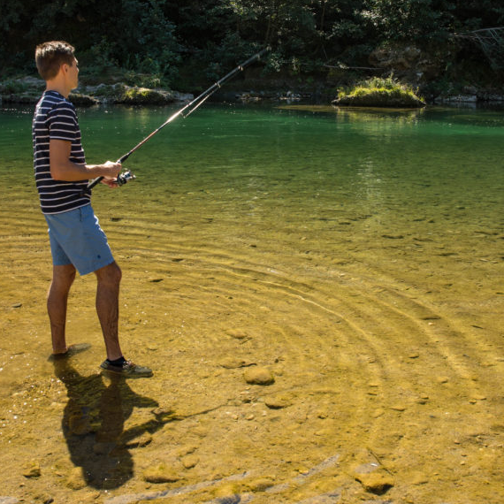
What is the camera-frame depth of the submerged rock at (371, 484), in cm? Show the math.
Opposite edges: (355, 474), (392, 486)
Physical size across the view: about 16.5 cm
Apparent size = sqrt((392 - 355)^2 + (486 - 474)^2) = 39 px
Focal length: about 650 px
Distance = focal length * physical size / apparent size = 650 * 16.5 / 39 = 275.0 cm
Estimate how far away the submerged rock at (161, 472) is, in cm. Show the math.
Opposite edges: (142, 476), (179, 473)
Physical size across the view: about 15.8 cm
Apparent size = sqrt((179 - 142)^2 + (476 - 473)^2) = 37 px
Distance = focal length * physical size / apparent size = 650 * 15.8 / 37 = 277.6 cm
